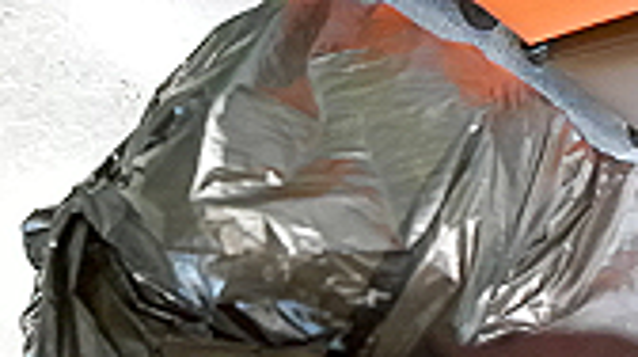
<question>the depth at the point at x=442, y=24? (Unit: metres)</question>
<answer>0.708 metres</answer>
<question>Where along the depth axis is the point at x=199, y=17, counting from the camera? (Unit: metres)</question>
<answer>0.526 metres</answer>
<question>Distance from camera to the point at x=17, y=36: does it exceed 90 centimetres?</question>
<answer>No</answer>
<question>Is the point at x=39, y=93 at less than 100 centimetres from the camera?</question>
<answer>Yes</answer>
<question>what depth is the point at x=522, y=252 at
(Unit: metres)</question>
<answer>0.136 metres</answer>
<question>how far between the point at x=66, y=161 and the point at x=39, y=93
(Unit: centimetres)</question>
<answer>9.4 centimetres</answer>
